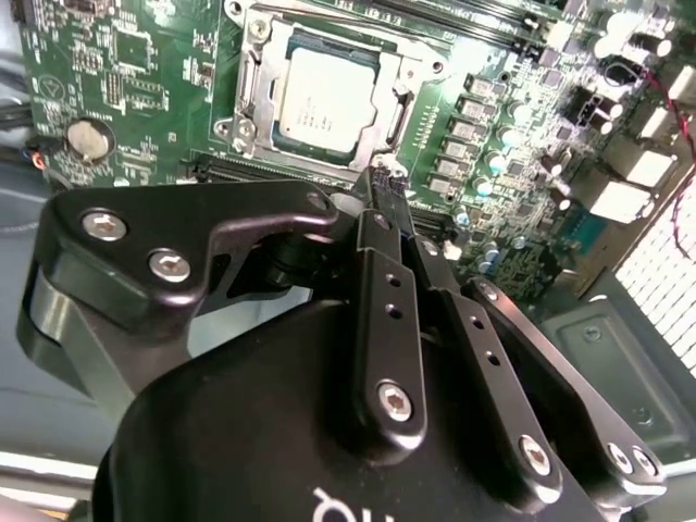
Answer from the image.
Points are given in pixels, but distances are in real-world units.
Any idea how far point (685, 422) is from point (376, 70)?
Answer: 7.3 inches
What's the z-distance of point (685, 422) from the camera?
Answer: 6.1 inches
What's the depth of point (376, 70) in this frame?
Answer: 7.6 inches
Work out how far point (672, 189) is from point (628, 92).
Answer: 2.0 inches
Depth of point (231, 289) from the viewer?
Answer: 4.1 inches
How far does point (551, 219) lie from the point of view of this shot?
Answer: 9.6 inches
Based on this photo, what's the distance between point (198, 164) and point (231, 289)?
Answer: 5.3 inches
